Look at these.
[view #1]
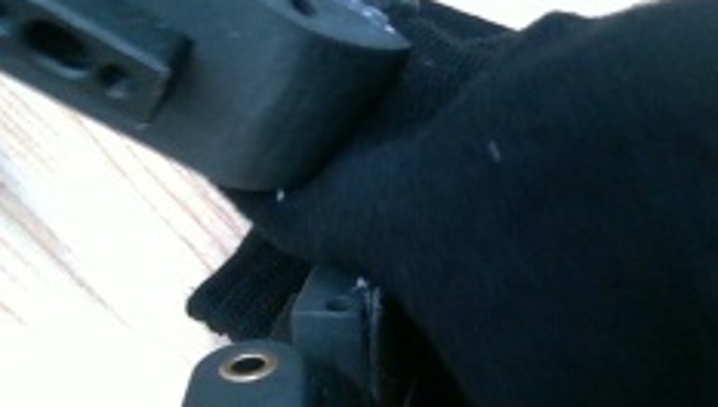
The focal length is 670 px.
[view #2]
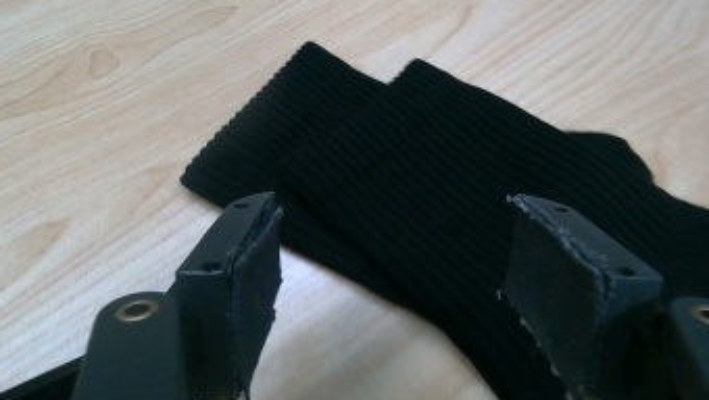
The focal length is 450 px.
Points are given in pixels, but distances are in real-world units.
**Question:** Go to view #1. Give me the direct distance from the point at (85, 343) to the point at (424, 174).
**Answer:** Close to 0.09 metres.

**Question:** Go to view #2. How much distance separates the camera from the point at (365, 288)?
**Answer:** It's about 0.14 metres away.

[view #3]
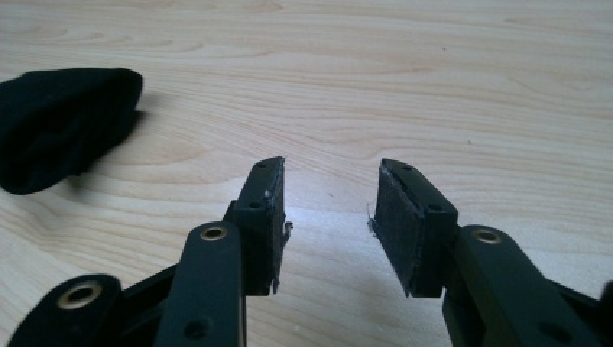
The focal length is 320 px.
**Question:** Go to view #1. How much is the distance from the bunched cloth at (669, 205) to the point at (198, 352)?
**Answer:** About 0.09 metres apart.

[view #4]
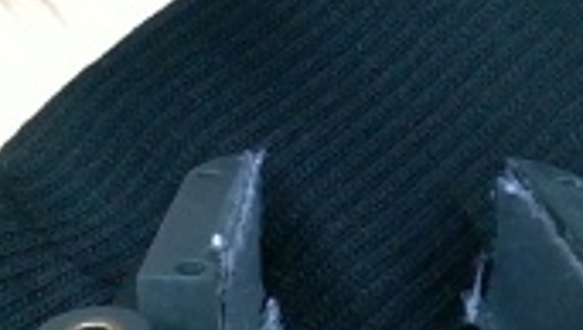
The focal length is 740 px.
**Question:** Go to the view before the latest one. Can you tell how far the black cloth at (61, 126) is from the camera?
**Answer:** Maybe 0.17 metres.

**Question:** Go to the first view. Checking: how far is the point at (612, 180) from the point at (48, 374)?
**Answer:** Roughly 0.11 metres in a straight line.

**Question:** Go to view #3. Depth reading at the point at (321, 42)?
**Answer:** It's about 0.23 metres away.

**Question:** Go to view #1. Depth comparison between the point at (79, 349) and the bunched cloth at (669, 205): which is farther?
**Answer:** Looks like the point at (79, 349).

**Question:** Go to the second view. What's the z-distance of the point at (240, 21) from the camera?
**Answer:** It's 0.19 metres away.

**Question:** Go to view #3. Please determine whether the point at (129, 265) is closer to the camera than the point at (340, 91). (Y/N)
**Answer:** Y

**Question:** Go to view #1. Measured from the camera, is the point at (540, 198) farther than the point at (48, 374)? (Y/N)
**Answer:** N

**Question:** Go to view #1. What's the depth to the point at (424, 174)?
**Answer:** Somewhere near 0.07 metres.

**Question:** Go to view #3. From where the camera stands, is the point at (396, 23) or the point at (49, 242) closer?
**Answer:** Going with the point at (49, 242).

